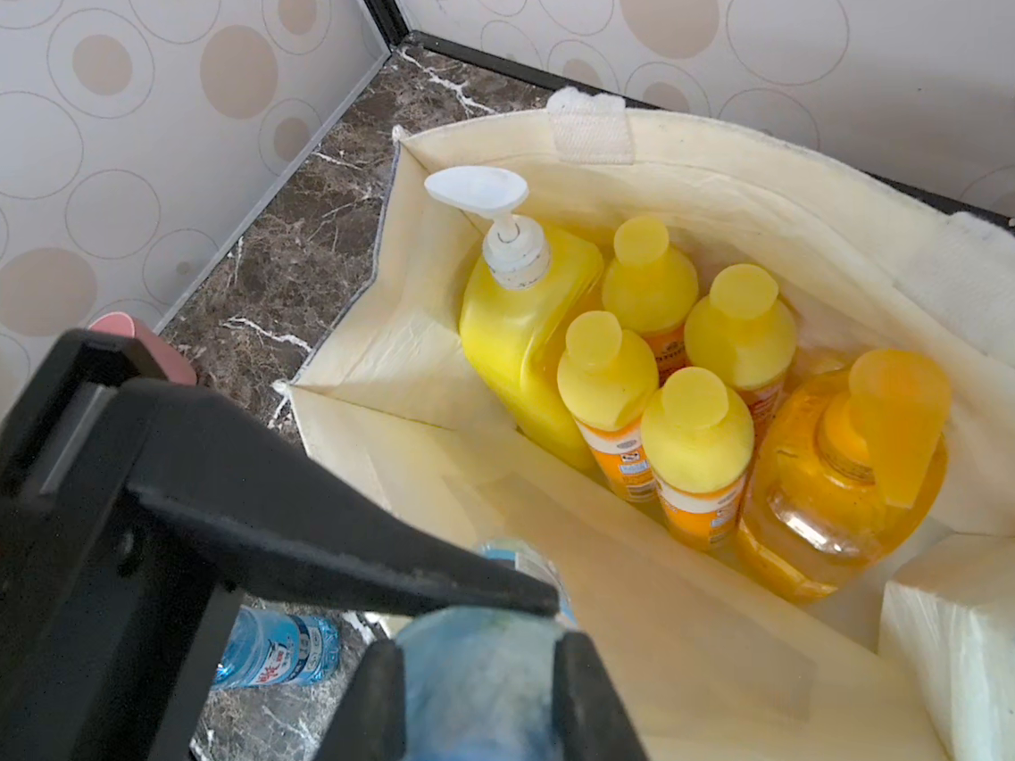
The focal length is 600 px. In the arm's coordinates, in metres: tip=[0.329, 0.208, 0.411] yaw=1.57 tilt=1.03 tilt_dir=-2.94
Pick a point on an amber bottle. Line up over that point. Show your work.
Amber bottle: at (829, 482)
Spot straight below the gripper: (481, 670)
Gap right in the picture ≈ 0.101 m
Gap up in the picture ≈ 0.079 m
Picture right, in the arm's axes = (cos(yaw), sin(yaw)) = (cos(1.57), sin(1.57)) = (0.001, 1.000)
Picture up, in the arm's axes = (-sin(yaw), cos(yaw)) = (-1.000, 0.001)
Move = gap right × picture right + gap up × picture up = 0.101 × (0.001, 1.000) + 0.079 × (-1.000, 0.001) = (-0.079, 0.101) m
Target = tip + move = (0.329, 0.208) + (-0.079, 0.101) = (0.250, 0.309) m
Length of the move = √((-0.079)² + 0.101²) = 0.128 m
Lined up before moving (within 0.02 m)? 0.128 ≥ 0.02, so no
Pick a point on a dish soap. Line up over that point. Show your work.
Dish soap: at (690, 391)
Spot straight below the gripper: (481, 670)
Gap right in the picture ≈ 0.046 m
Gap up in the picture ≈ 0.109 m
Picture right, in the arm's axes = (cos(yaw), sin(yaw)) = (cos(1.57), sin(1.57)) = (0.001, 1.000)
Picture up, in the arm's axes = (-sin(yaw), cos(yaw)) = (-1.000, 0.001)
Move = gap right × picture right + gap up × picture up = 0.046 × (0.001, 1.000) + 0.109 × (-1.000, 0.001) = (-0.109, 0.046) m
Target = tip + move = (0.329, 0.208) + (-0.109, 0.046) = (0.220, 0.254) m
Length of the move = √((-0.109)² + 0.046²) = 0.118 m
Lined up before moving (within 0.02 m)? 0.118 ≥ 0.02, so no
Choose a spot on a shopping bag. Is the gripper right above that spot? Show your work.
Shopping bag: at (738, 185)
Spot straight below the gripper: (481, 670)
Gap right in the picture ≈ 0.081 m
Gap up in the picture ≈ 0.189 m
Picture right, in the arm's axes = (cos(yaw), sin(yaw)) = (cos(1.57), sin(1.57)) = (0.001, 1.000)
Picture up, in the arm's axes = (-sin(yaw), cos(yaw)) = (-1.000, 0.001)
Move = gap right × picture right + gap up × picture up = 0.081 × (0.001, 1.000) + 0.189 × (-1.000, 0.001) = (-0.189, 0.081) m
Target = tip + move = (0.329, 0.208) + (-0.189, 0.081) = (0.140, 0.289) m
Length of the move = √((-0.189)² + 0.081²) = 0.206 m
Lined up (within 0.02 m)? 0.206 ≥ 0.02, so no
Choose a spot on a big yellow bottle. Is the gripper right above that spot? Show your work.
Big yellow bottle: at (516, 342)
Spot straight below the gripper: (481, 670)
Gap right in the picture ≈ -0.042 m (measured in the arm's xy plane; from this camera angle, the point appears right of the landing spot)
Gap up in the picture ≈ 0.166 m
Picture right, in the arm's axes = (cos(yaw), sin(yaw)) = (cos(1.57), sin(1.57)) = (0.001, 1.000)
Picture up, in the arm's axes = (-sin(yaw), cos(yaw)) = (-1.000, 0.001)
Move = gap right × picture right + gap up × picture up = -0.042 × (0.001, 1.000) + 0.166 × (-1.000, 0.001) = (-0.166, -0.042) m
Target = tip + move = (0.329, 0.208) + (-0.166, -0.042) = (0.163, 0.166) m
Length of the move = √((-0.166)² + (-0.042)²) = 0.171 m
Lined up (within 0.02 m)? 0.171 ≥ 0.02, so no
